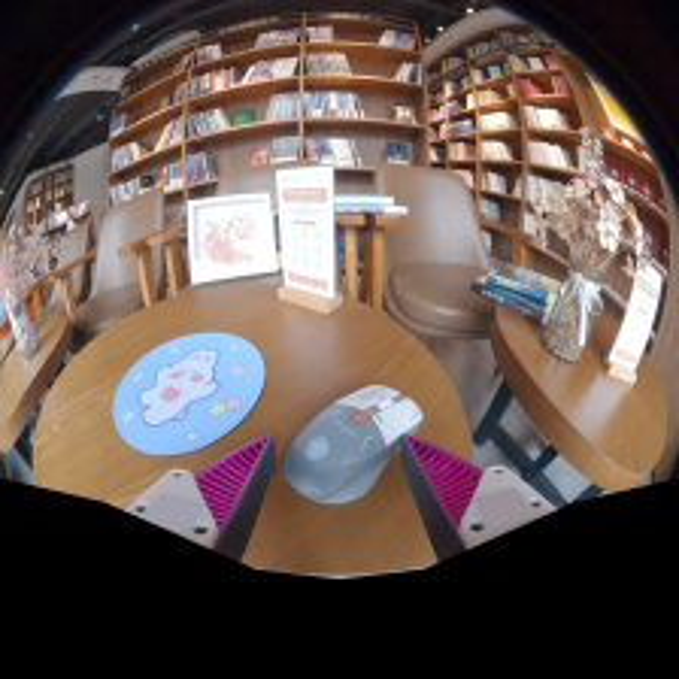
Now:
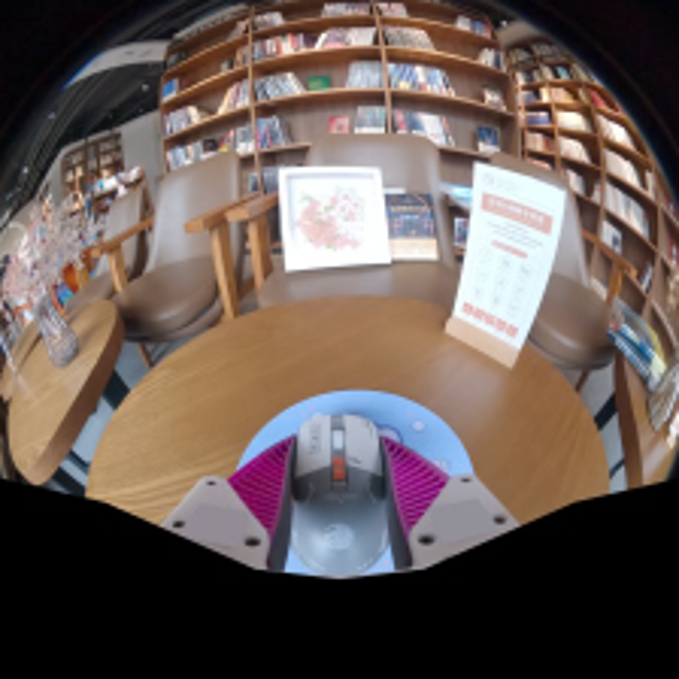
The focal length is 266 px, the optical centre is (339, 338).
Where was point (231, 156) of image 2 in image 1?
[158, 192]
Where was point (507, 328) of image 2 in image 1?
[320, 284]
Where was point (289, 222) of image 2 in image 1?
[195, 245]
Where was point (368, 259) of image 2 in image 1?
[258, 269]
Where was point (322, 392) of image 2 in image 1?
[181, 337]
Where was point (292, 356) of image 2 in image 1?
[170, 322]
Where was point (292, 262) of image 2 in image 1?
[197, 276]
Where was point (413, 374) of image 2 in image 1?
[243, 322]
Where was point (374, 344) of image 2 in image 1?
[223, 310]
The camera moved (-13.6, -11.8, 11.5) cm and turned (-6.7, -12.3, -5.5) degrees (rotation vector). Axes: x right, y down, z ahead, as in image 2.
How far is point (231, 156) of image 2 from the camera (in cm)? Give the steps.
In image 1: (158, 192)
Lens distortion: too large to triangulate
Depth ≈ 76.0 cm
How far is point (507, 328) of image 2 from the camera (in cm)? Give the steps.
In image 1: (320, 284)
Lens distortion: too large to triangulate
Depth ≈ 27.2 cm
